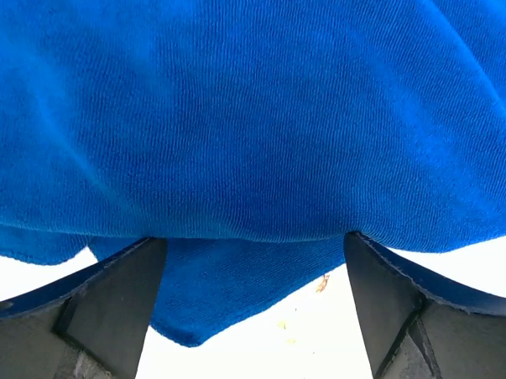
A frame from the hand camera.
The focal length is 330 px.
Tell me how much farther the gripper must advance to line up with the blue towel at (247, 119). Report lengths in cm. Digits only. 2.0
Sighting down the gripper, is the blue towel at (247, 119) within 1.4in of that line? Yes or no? No.
